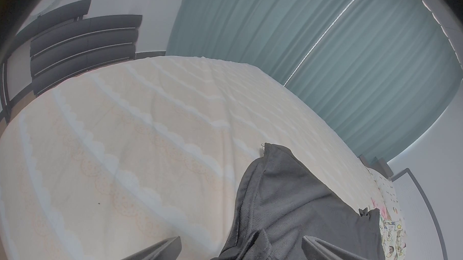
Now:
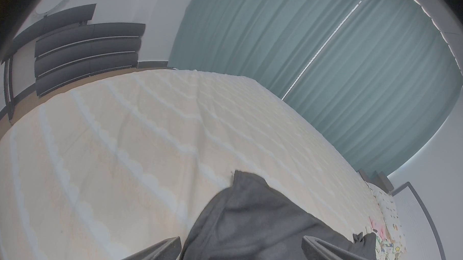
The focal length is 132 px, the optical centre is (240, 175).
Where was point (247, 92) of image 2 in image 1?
[254, 78]
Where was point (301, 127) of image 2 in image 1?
[305, 113]
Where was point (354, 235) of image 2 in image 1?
[360, 210]
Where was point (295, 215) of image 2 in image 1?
[314, 184]
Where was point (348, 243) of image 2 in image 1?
[356, 215]
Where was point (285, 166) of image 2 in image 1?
[299, 144]
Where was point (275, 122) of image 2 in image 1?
[283, 107]
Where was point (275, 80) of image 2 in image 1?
[276, 67]
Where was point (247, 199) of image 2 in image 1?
[279, 166]
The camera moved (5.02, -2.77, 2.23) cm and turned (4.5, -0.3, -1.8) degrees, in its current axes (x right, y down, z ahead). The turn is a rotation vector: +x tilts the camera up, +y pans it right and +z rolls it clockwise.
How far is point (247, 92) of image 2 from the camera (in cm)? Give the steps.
Same point in image 1: (254, 78)
Lens distortion: too large to triangulate
Depth by eye ≈ 58.3 cm
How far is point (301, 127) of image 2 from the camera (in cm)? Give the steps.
Same point in image 1: (305, 113)
Lens distortion: too large to triangulate
Depth by eye ≈ 67.6 cm
